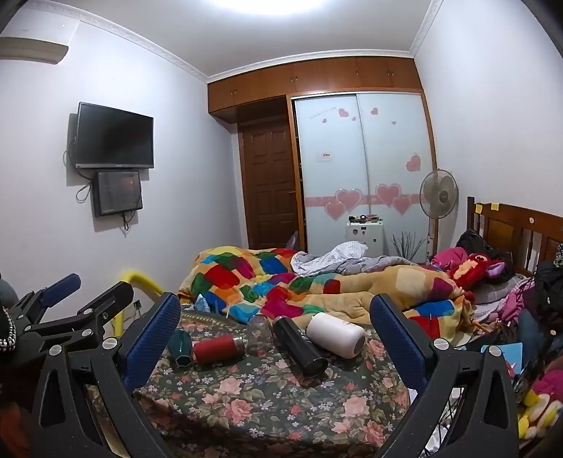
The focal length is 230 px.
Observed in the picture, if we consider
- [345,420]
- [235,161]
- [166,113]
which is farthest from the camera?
[235,161]

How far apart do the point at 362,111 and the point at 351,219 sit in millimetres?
1163

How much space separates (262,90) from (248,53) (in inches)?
19.24

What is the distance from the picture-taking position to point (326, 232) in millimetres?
2395

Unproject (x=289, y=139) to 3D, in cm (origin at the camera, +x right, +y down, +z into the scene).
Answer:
(11.5, -119.7, 288.4)

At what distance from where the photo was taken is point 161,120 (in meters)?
1.668

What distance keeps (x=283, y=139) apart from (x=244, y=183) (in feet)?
2.701

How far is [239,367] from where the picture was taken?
0.463 metres

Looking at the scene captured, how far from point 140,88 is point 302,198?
1.942 metres

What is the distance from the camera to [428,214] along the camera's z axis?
5.408 ft

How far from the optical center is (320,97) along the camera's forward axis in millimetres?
2143

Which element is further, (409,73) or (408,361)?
(409,73)

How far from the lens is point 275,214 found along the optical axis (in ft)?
10.235

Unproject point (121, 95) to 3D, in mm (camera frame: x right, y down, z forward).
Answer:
(-1201, -1029, 1173)

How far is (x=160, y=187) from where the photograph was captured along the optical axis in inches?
67.79

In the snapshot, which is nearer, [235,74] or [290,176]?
[235,74]

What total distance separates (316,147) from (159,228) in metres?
1.730

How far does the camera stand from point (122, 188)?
48.57 inches

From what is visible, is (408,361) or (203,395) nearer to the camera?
(408,361)

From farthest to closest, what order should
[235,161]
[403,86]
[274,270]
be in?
[235,161] → [403,86] → [274,270]

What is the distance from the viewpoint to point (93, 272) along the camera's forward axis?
103.3 cm

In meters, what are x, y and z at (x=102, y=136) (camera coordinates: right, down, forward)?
(-1.149, -0.604, 1.025)

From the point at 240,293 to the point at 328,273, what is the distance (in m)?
0.433
